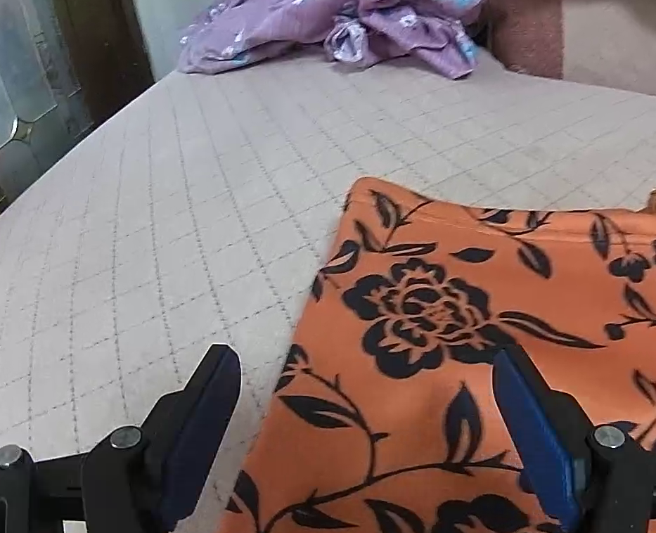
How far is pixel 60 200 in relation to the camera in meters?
0.388

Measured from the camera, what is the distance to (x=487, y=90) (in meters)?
0.442

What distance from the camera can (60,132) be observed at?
0.784m

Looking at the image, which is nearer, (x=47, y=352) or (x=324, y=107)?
(x=47, y=352)

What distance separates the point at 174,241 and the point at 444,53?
0.377 m

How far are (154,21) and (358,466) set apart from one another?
115.2 centimetres

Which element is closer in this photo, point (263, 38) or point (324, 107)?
point (324, 107)

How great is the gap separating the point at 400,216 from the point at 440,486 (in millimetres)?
151

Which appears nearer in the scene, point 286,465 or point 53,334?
point 286,465

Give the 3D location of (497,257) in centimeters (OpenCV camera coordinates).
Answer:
(9.2, -0.4, 22.1)

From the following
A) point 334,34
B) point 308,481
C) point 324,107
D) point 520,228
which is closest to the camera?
point 308,481

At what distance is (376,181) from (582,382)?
0.157 meters

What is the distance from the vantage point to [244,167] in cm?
36.9

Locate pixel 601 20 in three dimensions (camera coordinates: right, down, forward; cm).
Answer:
(36.1, -32.5, 42.0)

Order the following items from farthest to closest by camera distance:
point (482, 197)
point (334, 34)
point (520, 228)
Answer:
point (334, 34) → point (482, 197) → point (520, 228)

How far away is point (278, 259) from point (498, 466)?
183mm

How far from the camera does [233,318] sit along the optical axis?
0.241 metres

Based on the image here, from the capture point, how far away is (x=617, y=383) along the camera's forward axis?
0.140 metres

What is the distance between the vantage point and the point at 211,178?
36.6 cm

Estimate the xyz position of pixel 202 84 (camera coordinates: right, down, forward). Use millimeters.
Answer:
(-181, -252, 550)

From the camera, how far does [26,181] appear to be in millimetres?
725

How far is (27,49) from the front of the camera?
0.644m

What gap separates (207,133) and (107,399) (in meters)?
0.316
